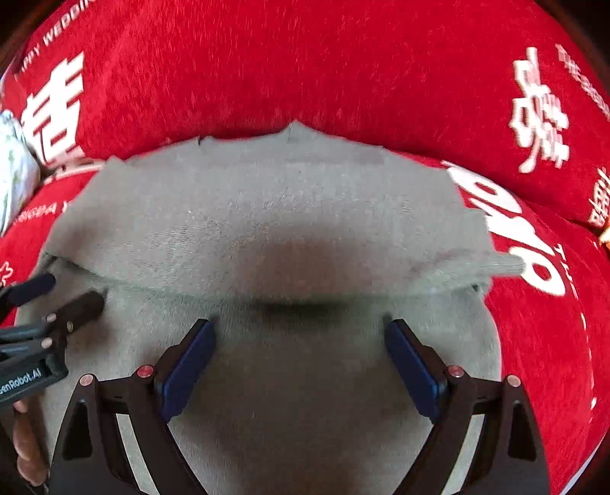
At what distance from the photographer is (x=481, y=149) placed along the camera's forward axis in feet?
0.703

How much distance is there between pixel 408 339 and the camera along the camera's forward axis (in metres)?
0.089

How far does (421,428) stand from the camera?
83 millimetres

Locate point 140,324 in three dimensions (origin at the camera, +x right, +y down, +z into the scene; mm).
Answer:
(-95, 39, 114)

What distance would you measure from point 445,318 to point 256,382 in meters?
0.113

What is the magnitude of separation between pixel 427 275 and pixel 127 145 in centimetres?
42.3

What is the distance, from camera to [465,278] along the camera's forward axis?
0.405 feet

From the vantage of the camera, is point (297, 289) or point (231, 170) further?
point (231, 170)

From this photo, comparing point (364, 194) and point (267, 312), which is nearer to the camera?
point (267, 312)

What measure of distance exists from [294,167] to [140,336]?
0.190 metres

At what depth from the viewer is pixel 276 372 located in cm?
10.5

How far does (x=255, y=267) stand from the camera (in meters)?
0.135

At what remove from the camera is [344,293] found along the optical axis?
0.416 ft

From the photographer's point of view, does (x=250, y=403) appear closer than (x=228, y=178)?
Yes

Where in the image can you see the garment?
(503,264)

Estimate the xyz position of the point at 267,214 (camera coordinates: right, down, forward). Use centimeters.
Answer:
(-2.2, -3.2, 16.2)

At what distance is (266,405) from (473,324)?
0.422 ft

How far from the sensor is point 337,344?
0.372 feet
